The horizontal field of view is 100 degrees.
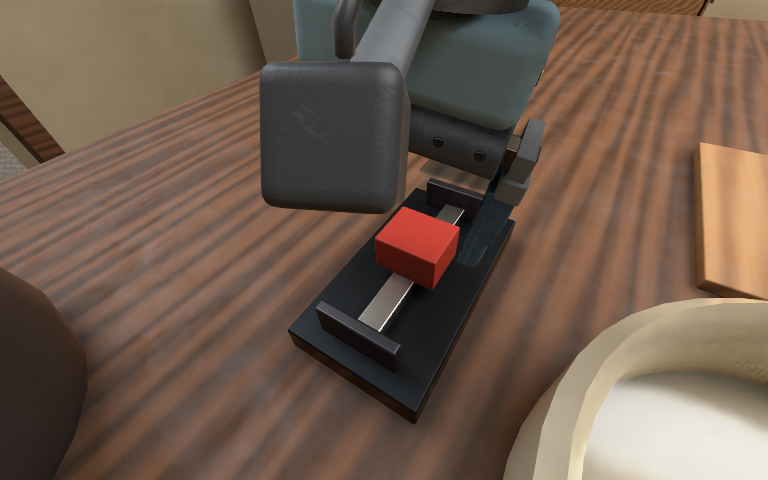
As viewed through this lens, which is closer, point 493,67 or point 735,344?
point 493,67

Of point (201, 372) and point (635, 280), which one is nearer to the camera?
point (201, 372)

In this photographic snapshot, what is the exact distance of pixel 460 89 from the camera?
0.114 m

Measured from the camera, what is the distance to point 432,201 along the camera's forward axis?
0.355 metres

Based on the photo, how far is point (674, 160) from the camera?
0.452 m

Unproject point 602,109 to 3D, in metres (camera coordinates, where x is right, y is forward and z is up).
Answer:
(0.382, 0.567, 0.228)

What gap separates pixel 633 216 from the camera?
37.8 cm

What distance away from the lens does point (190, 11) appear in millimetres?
1889

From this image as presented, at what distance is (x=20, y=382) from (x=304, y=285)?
0.651ft

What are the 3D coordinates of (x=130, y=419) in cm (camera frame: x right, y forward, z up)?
(-19.3, 24.7, -13.7)

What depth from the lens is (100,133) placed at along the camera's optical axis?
1742 millimetres

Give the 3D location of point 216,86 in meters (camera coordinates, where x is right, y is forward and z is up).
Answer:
(-1.123, 2.173, 1.029)

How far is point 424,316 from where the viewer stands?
0.267 m

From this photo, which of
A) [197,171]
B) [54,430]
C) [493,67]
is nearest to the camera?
[493,67]

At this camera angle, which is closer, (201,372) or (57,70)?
(201,372)

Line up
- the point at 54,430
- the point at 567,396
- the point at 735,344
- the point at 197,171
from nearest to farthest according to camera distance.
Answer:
the point at 567,396
the point at 735,344
the point at 54,430
the point at 197,171

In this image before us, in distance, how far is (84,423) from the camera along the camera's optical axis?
24.7cm

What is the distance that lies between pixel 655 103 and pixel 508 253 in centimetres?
48.9

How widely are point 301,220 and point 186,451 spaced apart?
24.5 cm

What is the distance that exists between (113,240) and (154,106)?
6.558 feet

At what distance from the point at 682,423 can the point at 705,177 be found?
0.342m

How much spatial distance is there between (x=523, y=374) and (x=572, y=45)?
0.891 metres

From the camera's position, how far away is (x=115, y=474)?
22.3 centimetres
